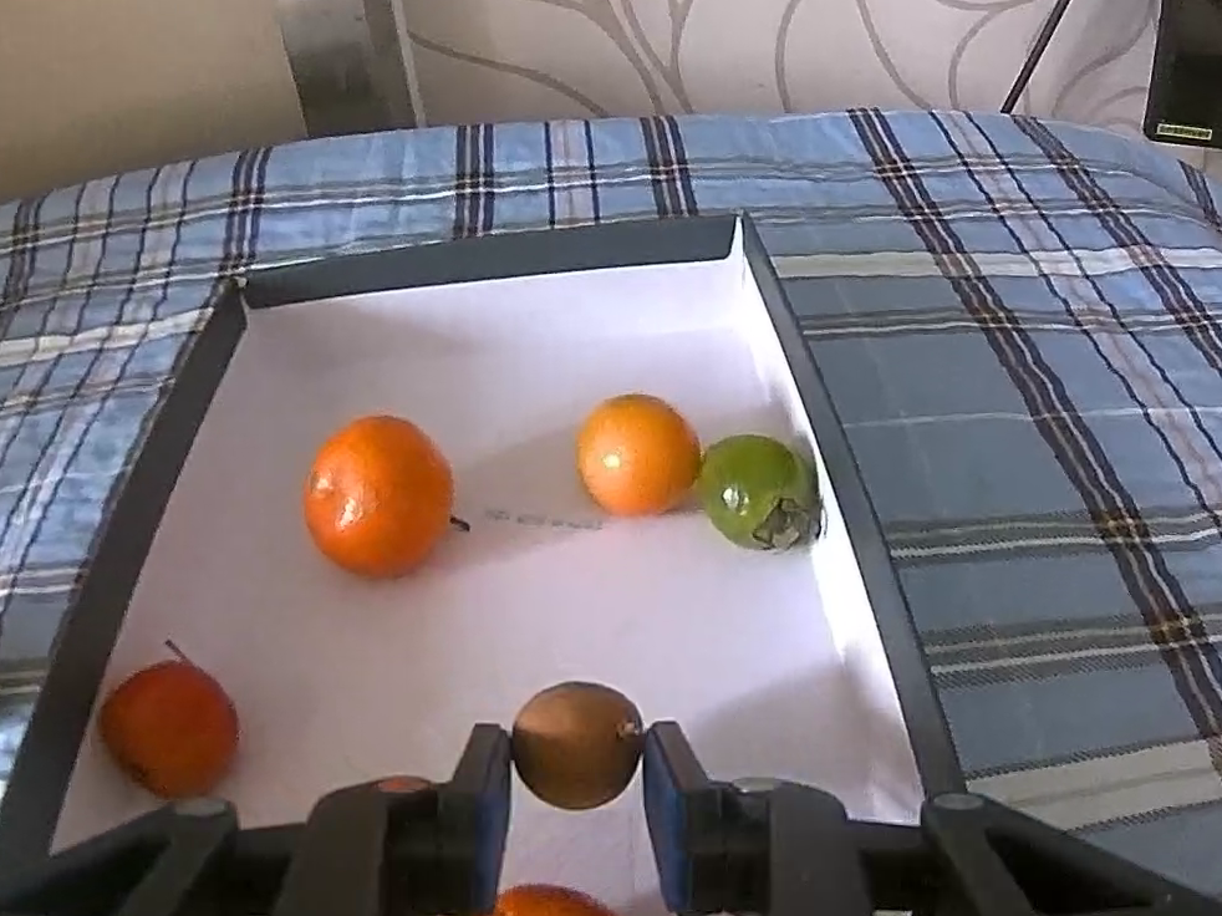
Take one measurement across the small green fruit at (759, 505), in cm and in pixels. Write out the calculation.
True size ≈ 2.8 cm
Endpoints: (759, 434), (759, 549)
Size in pixels = 549 − 434 = 115 px
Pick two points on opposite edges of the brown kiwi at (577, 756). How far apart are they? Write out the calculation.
True size ≈ 1.9 cm
Endpoints: (577, 682), (577, 809)
Size in pixels = 809 − 682 = 127 px
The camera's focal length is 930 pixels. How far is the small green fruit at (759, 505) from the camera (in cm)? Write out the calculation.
Depth = focal length × true size ÷ size in pixels = 930 × 2.8 ÷ 115 = 22.6 cm
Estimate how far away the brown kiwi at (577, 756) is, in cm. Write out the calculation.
Depth = focal length × true size ÷ size in pixels = 930 × 1.9 ÷ 127 = 13.9 cm
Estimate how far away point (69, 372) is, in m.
0.341
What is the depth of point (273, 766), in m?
0.199
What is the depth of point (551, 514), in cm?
24.6
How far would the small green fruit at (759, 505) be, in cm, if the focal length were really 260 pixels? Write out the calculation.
Depth = focal length × true size ÷ size in pixels = 260 × 2.8 ÷ 115 = 6.3 cm
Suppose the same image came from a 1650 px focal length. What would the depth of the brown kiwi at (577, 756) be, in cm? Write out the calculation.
Depth = focal length × true size ÷ size in pixels = 1650 × 1.9 ÷ 127 = 24.7 cm
